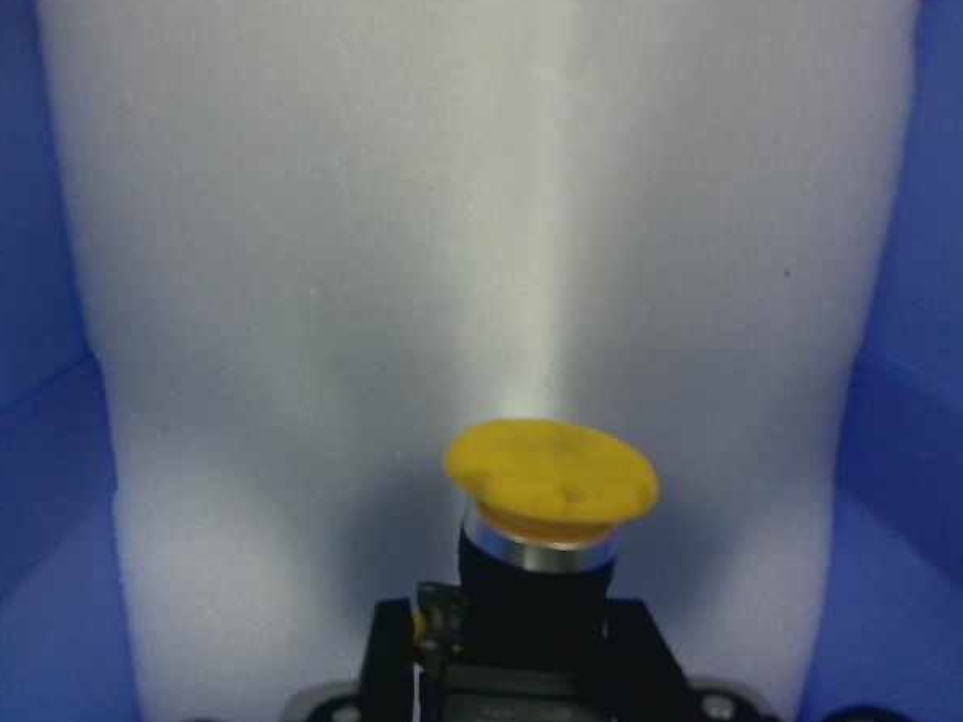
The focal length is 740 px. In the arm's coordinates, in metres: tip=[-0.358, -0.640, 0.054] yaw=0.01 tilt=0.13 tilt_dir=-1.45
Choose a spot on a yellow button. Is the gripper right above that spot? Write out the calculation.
Yellow button: at (544, 477)
Where the gripper would land: (509, 642)
Offset right in the picture ≈ 0.006 m
Offset up in the picture ≈ 0.041 m
Picture right, in the arm's axes = (cos(yaw), sin(yaw)) = (cos(0.01), sin(0.01)) = (1.000, 0.010)
Picture up, in the arm's axes = (-sin(yaw), cos(yaw)) = (-0.010, 1.000)
Move = offset right × picture right + offset up × picture up = 0.006 × (1.000, 0.010) + 0.041 × (-0.010, 1.000) = (0.006, 0.041) m
Target = tip + move = (-0.358, -0.640) + (0.006, 0.041) = (-0.352, -0.599) m
Distance to move = √(0.006² + 0.041²) = 0.041 m
Lined up (within 0.02 m)? 0.041 ≥ 0.02, so no
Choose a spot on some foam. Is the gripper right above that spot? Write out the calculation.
Foam: at (378, 223)
Where the gripper would land: (509, 642)
Offset right in the picture ≈ -0.025 m
Offset up in the picture ≈ 0.088 m
Picture right, in the arm's axes = (cos(yaw), sin(yaw)) = (cos(0.01), sin(0.01)) = (1.000, 0.010)
Picture up, in the arm's axes = (-sin(yaw), cos(yaw)) = (-0.010, 1.000)
Move = offset right × picture right + offset up × picture up = -0.025 × (1.000, 0.010) + 0.088 × (-0.010, 1.000) = (-0.026, 0.088) m
Target = tip + move = (-0.358, -0.640) + (-0.026, 0.088) = (-0.384, -0.552) m
Distance to move = √((-0.026)² + 0.088²) = 0.092 m
Lined up (within 0.02 m)? 0.092 ≥ 0.02, so no
